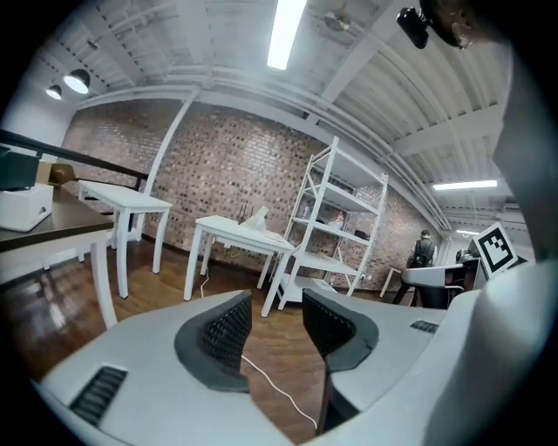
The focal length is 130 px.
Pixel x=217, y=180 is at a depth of 5.5 ft.
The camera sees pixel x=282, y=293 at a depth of 4.8 ft.
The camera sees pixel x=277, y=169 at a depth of 6.0 ft.
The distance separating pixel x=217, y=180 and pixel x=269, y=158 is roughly 2.6 ft.
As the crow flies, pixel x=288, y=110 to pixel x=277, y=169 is 3.5 ft.
